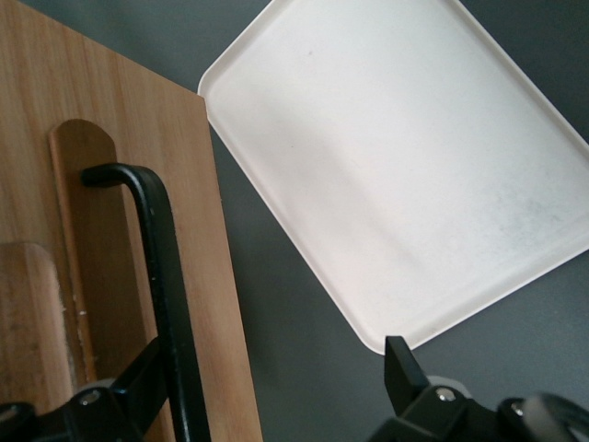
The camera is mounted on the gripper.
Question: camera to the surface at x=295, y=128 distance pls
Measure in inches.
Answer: 15.5

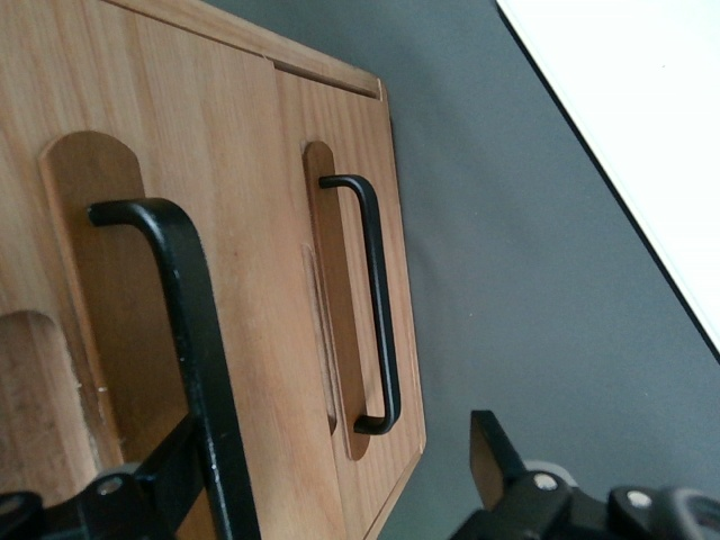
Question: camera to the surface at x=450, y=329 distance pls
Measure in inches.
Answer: 15.5

